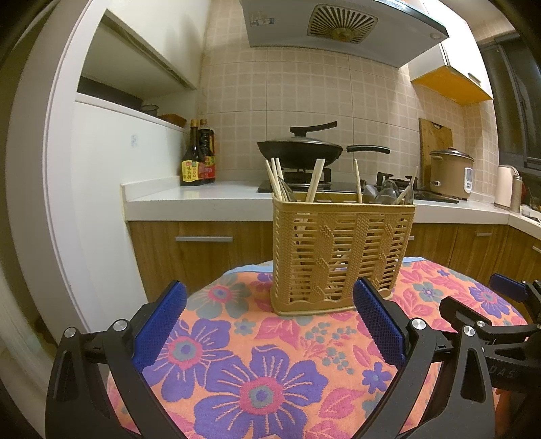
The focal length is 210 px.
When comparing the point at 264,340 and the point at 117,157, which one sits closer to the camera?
the point at 264,340

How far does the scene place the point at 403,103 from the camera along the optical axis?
0.880 m

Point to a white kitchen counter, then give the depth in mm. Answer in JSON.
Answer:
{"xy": [203, 198], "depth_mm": 447}

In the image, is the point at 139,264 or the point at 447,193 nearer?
the point at 139,264

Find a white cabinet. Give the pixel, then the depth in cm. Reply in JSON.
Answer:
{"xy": [101, 189], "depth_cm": 35.4}

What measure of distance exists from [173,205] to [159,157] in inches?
11.95

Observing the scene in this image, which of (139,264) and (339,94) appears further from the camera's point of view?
(339,94)

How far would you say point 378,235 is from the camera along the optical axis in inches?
8.79

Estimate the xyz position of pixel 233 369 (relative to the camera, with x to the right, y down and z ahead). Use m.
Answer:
(-0.035, 0.141, 0.163)

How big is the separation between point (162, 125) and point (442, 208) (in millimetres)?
940

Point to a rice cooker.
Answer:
(451,172)

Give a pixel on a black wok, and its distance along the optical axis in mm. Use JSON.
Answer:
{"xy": [301, 152], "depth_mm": 622}

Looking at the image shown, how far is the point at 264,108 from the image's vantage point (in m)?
0.919

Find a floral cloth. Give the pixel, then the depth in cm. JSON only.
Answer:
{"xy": [237, 365], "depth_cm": 16.9}

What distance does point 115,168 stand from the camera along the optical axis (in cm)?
39.6

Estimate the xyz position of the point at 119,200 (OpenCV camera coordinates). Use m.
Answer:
(-0.382, -0.060, 0.423)

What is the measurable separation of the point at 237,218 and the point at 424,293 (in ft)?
1.311

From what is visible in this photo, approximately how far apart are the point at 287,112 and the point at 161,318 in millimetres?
1045

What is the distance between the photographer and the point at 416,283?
29.4 cm

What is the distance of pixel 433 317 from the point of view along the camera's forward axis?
20.6cm

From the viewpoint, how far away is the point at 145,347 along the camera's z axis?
0.192 feet

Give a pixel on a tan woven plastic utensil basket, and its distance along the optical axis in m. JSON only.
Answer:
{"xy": [342, 257], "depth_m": 0.226}

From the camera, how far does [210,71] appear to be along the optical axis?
0.852 metres
